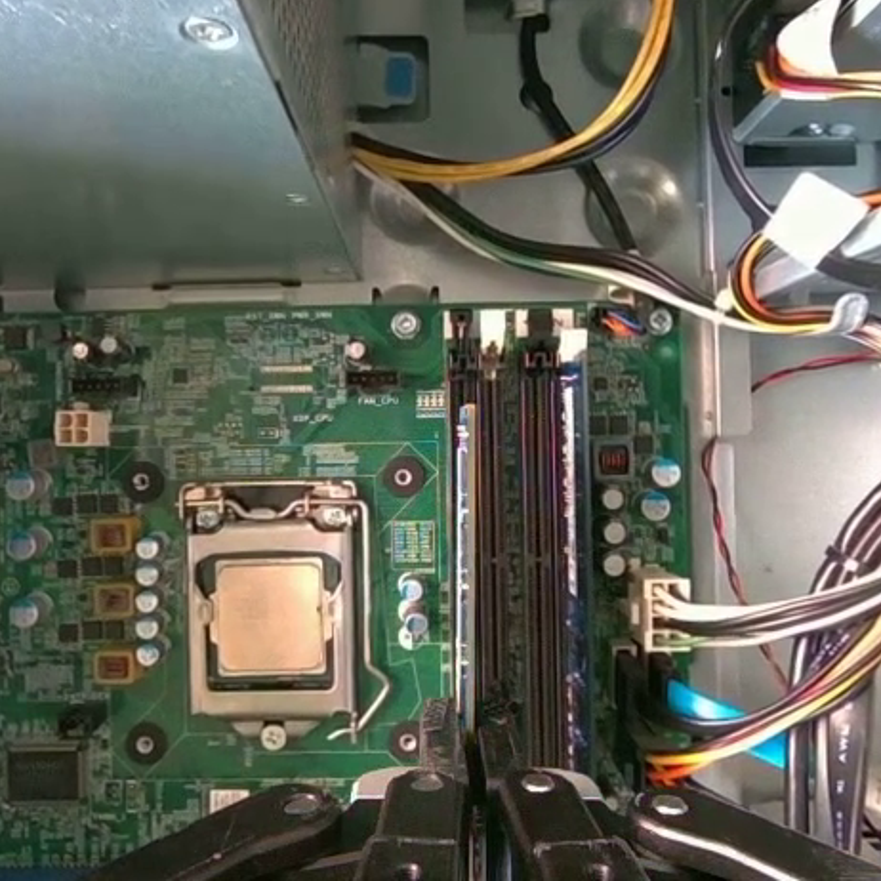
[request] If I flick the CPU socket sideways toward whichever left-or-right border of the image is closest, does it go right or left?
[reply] left
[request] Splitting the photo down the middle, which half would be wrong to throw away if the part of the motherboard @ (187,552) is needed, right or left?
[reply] left
